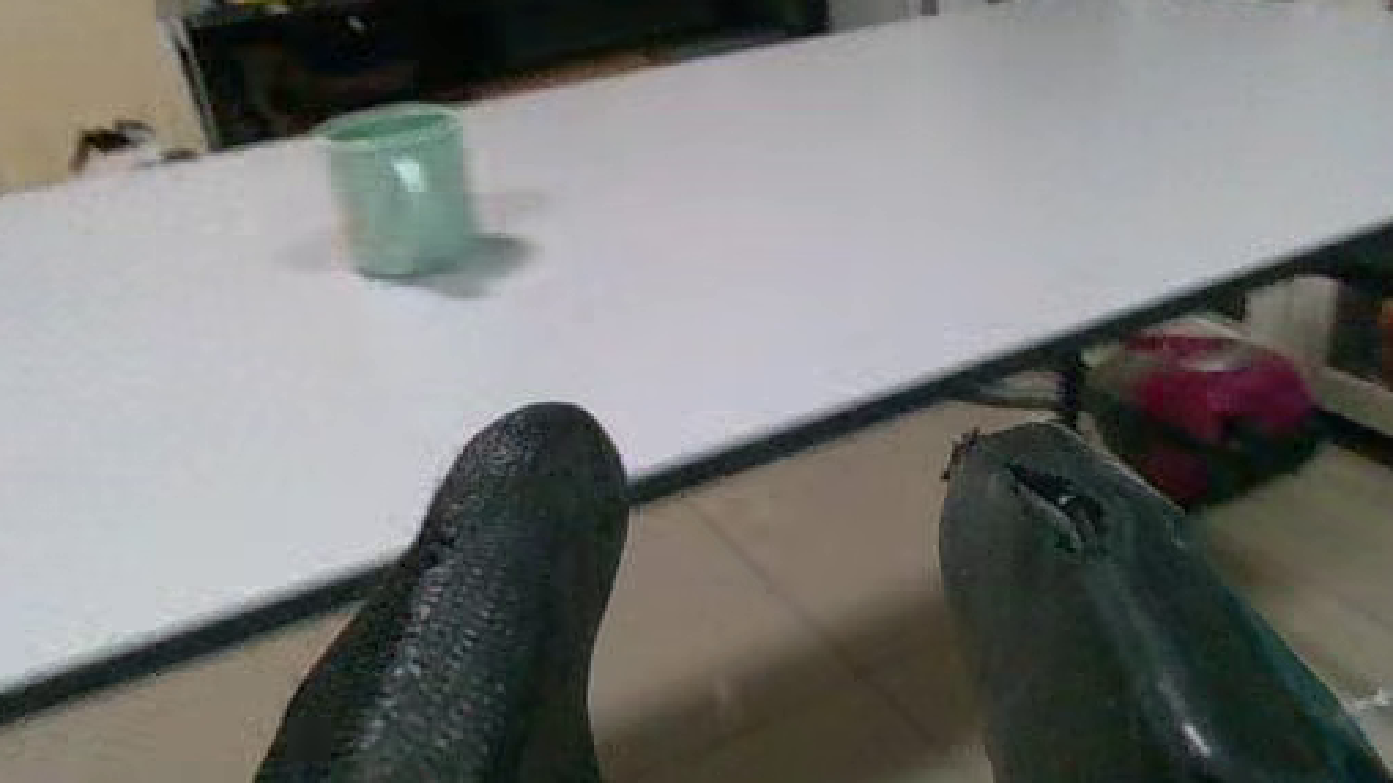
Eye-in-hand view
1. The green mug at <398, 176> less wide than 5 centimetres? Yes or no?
No.
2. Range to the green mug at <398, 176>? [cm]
58.5 centimetres.
